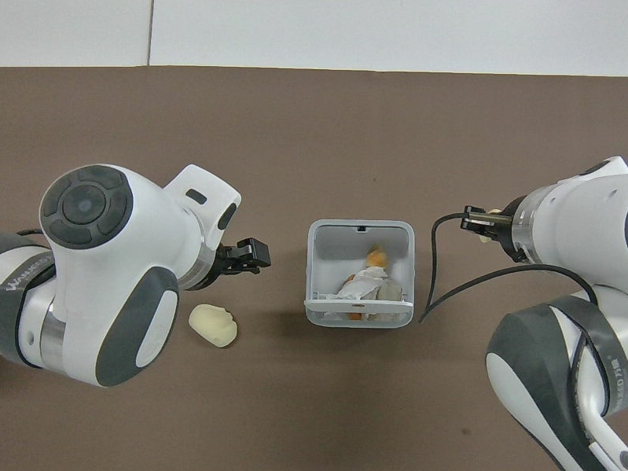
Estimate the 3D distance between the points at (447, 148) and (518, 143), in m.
0.122
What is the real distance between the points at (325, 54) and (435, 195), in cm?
31.3
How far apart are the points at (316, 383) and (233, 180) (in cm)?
36.3
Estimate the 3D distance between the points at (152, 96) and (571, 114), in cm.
72.2
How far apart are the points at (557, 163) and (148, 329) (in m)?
0.721
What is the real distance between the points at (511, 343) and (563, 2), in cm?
80.8
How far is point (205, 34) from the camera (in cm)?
93.7
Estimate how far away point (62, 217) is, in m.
0.408
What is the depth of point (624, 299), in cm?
41.4
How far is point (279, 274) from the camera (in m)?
0.882
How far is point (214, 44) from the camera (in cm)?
93.7
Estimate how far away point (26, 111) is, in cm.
92.5
